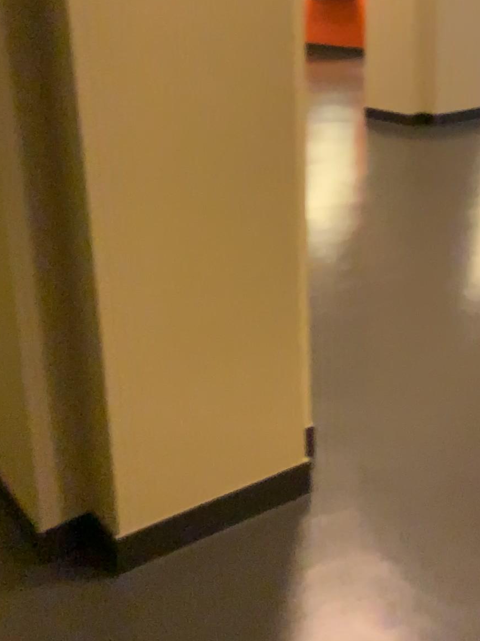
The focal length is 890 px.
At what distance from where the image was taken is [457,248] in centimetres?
417

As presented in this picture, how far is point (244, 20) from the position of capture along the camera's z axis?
75.1 inches

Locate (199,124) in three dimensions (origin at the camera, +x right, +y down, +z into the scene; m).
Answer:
(-0.09, -0.43, 1.93)

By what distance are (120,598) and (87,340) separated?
0.60 meters

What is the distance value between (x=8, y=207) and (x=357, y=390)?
58.3 inches

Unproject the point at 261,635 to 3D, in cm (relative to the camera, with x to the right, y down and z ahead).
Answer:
(5, 66, 197)

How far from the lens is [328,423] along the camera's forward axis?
9.12 feet

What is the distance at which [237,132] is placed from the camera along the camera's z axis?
1985 millimetres

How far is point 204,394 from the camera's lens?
2.16 meters

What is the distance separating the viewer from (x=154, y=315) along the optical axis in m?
2.01

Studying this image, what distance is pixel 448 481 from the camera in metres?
2.47

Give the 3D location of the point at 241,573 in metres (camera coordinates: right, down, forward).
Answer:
(0.00, 0.58, 2.15)

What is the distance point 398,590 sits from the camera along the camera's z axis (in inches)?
82.1

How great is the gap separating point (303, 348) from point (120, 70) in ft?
2.91

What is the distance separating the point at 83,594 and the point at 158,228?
2.80ft

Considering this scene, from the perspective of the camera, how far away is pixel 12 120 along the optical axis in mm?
1809
